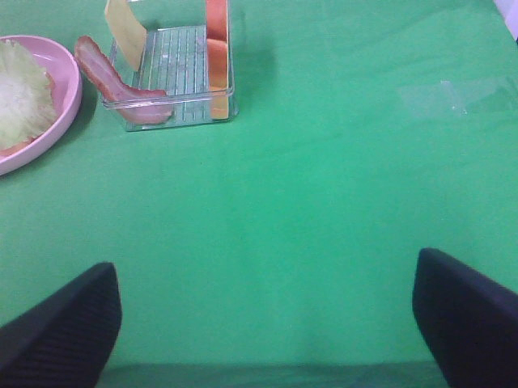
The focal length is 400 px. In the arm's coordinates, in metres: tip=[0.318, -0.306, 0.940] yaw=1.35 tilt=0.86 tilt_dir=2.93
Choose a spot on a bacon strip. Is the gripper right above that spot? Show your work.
Bacon strip: at (98, 68)
Spot straight below the gripper: (255, 352)
Gap right in the image ≈ -0.150 m
Gap up in the image ≈ 0.250 m
Image right, in the arm's axes = (cos(yaw), sin(yaw)) = (cos(1.35), sin(1.35)) = (0.219, 0.976)
Image up, in the arm's axes = (-sin(yaw), cos(yaw)) = (-0.976, 0.219)
Move = gap right * image right + gap up * image up = -0.150 * (0.219, 0.976) + 0.250 * (-0.976, 0.219) = (-0.277, -0.092) m
New position = tip + move = (0.318, -0.306) + (-0.277, -0.092) = (0.041, -0.398) m
Length of the move = sqrt((-0.277)^2 + (-0.092)^2) = 0.292 m
Lined up (within 0.02 m)? 0.292 >= 0.02, so no
